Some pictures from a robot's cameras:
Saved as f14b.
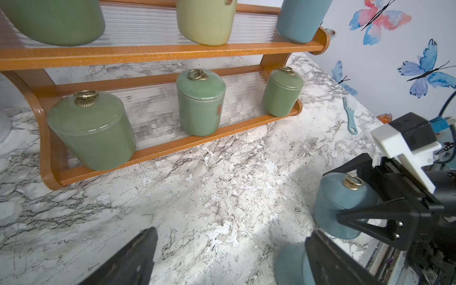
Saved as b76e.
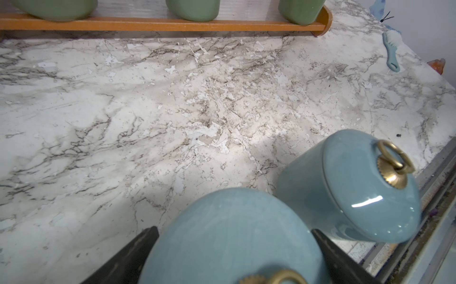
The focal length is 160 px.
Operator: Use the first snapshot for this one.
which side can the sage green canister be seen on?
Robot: left
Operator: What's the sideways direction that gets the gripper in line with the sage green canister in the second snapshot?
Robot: right
